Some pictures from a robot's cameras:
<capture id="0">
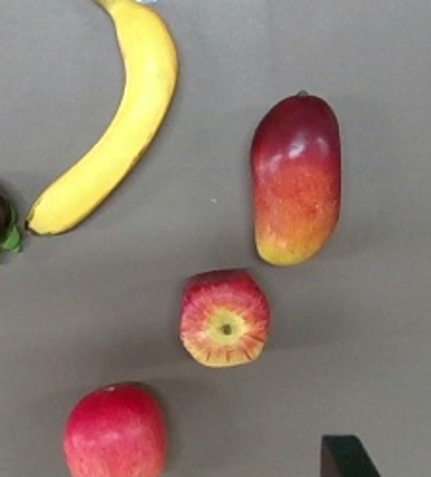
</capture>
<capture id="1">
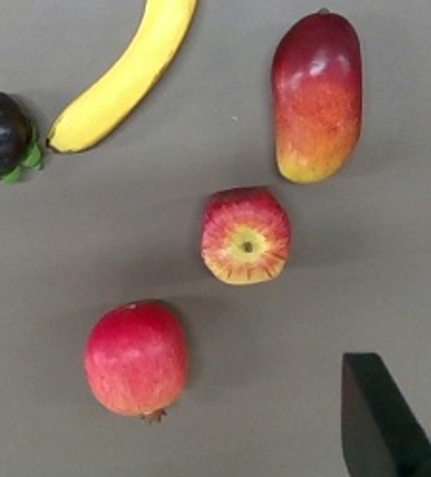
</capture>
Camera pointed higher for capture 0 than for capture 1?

yes

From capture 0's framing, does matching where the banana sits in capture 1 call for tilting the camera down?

yes

